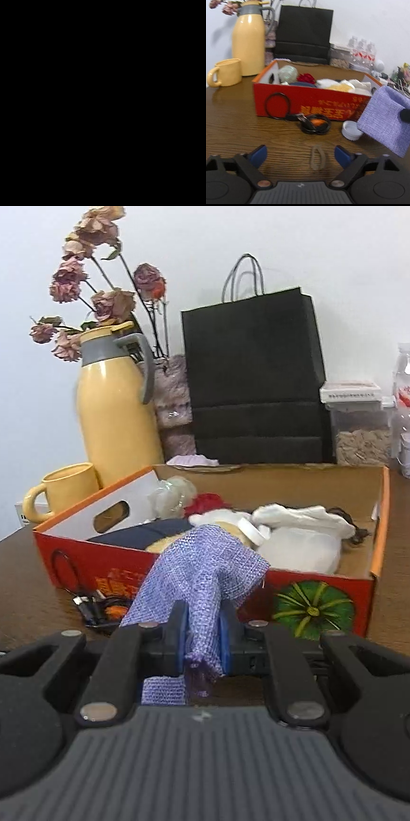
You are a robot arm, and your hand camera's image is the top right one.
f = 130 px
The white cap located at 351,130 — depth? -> The white cap located at 351,130 sits about 21.4 cm away.
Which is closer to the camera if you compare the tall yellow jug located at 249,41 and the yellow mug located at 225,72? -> Going with the yellow mug.
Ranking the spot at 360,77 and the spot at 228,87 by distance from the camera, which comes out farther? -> The spot at 360,77 is further away.
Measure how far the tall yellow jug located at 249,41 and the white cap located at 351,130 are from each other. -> Estimated: 43.1 cm.
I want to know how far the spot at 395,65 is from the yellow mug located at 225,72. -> Estimated: 99.0 cm.
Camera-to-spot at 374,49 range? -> It's 64.4 cm away.
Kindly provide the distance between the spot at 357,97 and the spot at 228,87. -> approx 36.5 cm
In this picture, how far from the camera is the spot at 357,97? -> The spot at 357,97 sits about 21.9 cm away.
